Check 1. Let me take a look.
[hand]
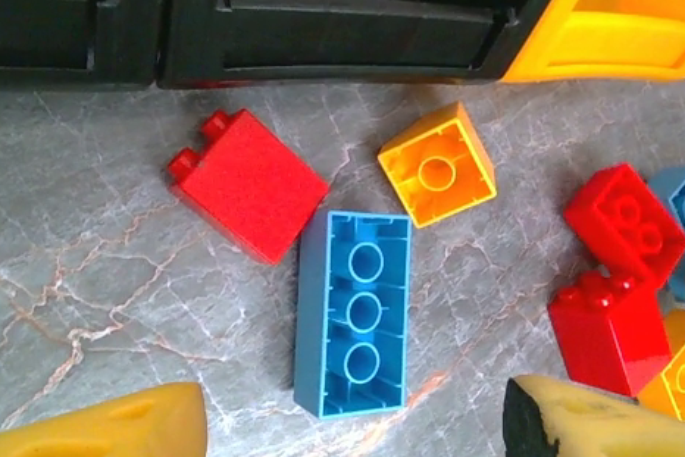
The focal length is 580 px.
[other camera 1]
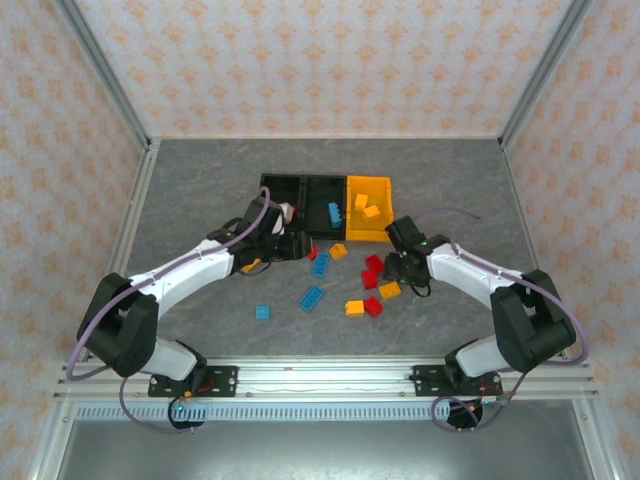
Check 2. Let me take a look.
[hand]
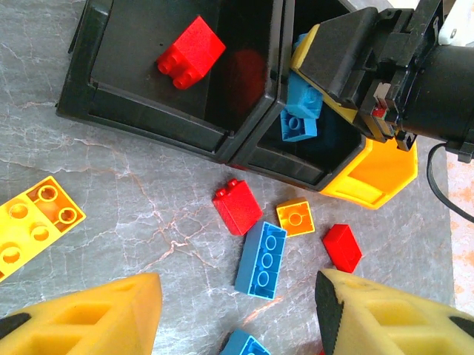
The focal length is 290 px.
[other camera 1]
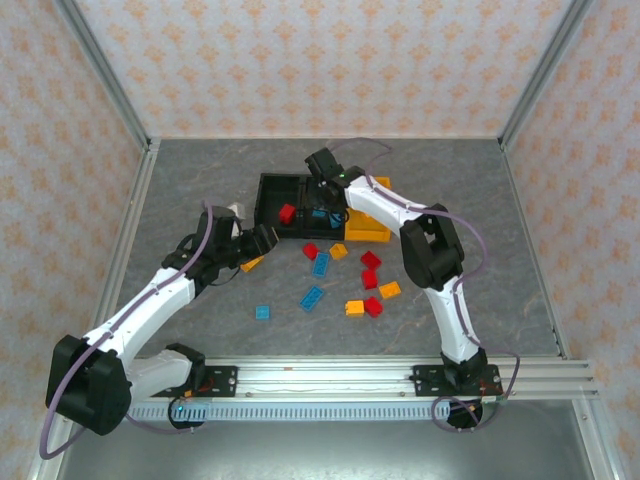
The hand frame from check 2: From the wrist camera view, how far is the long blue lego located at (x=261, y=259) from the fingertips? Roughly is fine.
Roughly 167 millimeters.
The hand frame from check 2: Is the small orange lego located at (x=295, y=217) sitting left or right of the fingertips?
Right.
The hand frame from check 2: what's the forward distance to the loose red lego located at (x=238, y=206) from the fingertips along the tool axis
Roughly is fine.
Roughly 148 millimeters.
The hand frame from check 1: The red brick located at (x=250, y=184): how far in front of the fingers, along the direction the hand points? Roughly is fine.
Roughly 89 millimeters.
